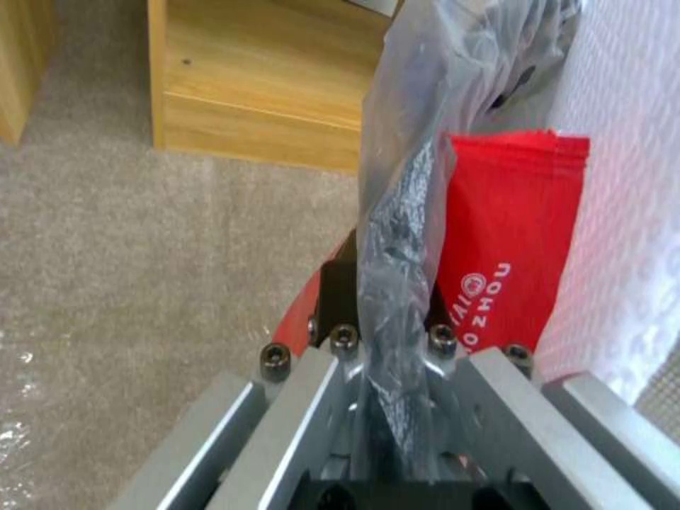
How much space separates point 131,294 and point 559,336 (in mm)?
505

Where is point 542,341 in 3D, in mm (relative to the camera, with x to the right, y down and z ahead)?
(75, 24, 127)

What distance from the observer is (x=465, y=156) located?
119 mm

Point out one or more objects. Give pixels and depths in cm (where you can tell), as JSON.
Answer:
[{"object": "liner", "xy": [404, 234]}, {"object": "red wrapper", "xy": [510, 234], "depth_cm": 12.3}]

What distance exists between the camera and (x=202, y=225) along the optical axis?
1.827ft

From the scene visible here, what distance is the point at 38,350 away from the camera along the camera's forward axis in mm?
404

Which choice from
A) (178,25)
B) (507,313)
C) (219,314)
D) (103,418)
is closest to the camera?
(507,313)

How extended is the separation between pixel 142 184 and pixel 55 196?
0.11 m

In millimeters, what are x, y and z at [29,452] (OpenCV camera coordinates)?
(-329, 158, 364)

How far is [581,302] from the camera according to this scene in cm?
11.1

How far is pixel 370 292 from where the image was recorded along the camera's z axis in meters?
0.10

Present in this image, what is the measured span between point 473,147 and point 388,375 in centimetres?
6.7

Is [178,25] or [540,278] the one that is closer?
[540,278]

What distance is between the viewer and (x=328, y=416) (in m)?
0.08

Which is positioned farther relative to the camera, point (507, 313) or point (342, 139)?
point (342, 139)

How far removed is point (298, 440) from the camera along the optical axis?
0.214 feet

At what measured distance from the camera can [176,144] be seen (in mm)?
590

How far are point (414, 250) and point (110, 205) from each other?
1.814ft
